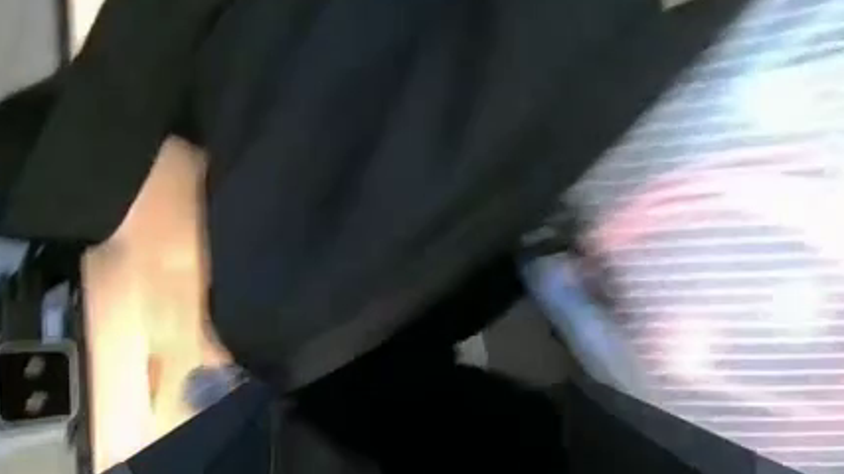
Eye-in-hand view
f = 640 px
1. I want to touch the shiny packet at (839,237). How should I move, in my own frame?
right: 11.1 cm, up: 1.3 cm and forward: 6.1 cm
